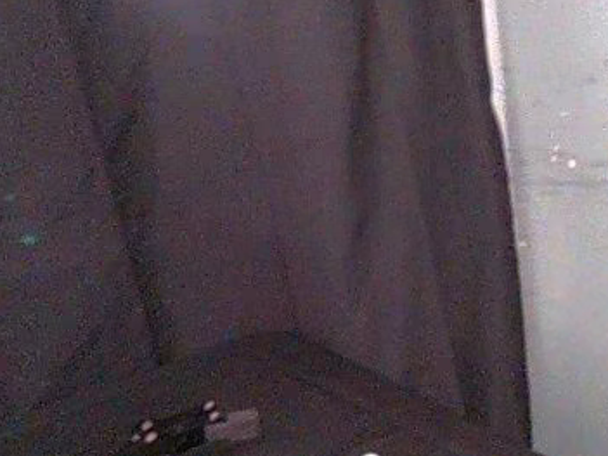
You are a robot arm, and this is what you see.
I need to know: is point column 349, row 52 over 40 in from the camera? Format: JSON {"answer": false}
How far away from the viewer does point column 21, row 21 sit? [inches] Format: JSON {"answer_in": 28.2}
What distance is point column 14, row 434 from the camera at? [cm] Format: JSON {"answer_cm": 75.7}
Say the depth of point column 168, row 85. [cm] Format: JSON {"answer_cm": 79.5}
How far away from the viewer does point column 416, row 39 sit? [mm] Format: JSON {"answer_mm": 843}
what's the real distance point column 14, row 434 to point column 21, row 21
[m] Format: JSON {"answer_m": 0.445}
